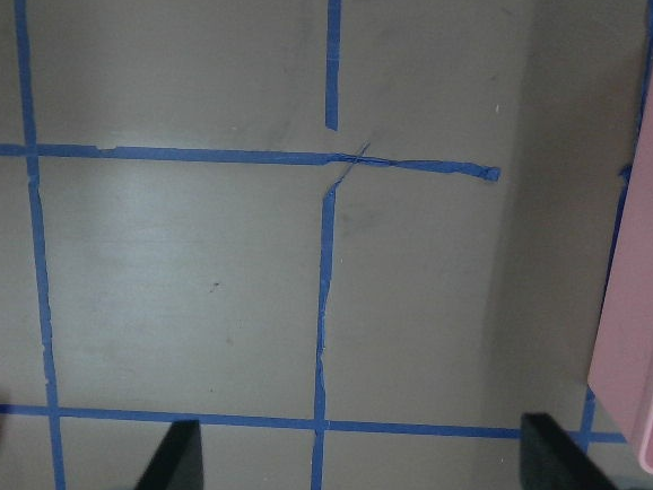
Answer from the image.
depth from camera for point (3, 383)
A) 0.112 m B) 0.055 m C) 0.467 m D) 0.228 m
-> C
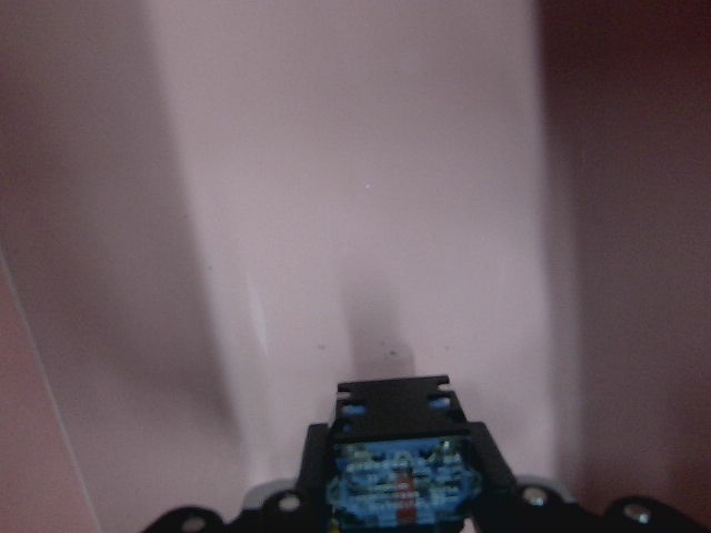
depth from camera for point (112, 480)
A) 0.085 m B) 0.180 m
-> B
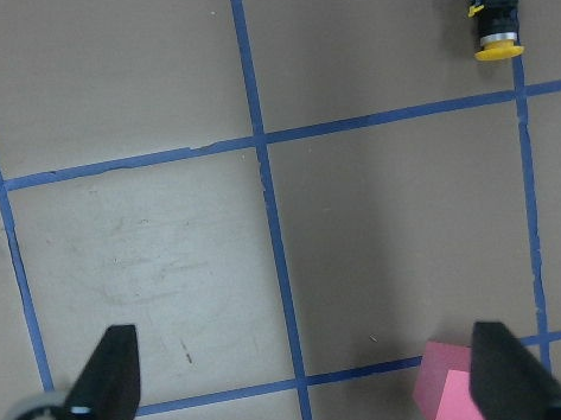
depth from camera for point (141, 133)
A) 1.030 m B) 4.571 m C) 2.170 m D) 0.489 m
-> D
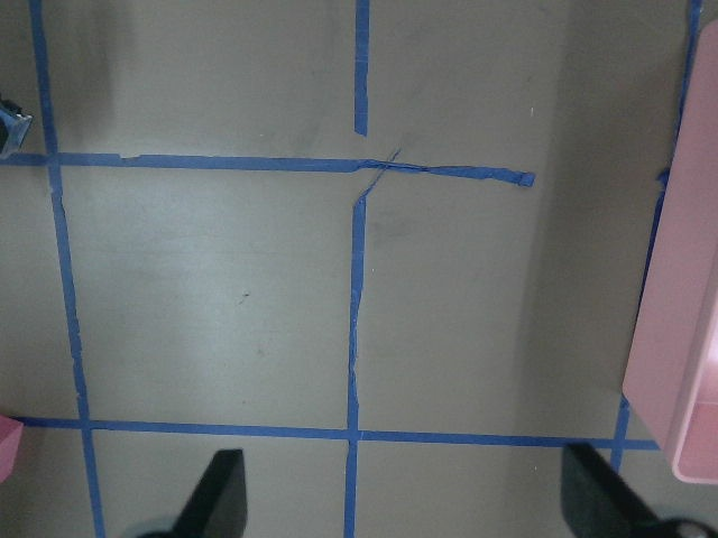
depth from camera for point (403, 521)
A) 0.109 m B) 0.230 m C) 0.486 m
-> C
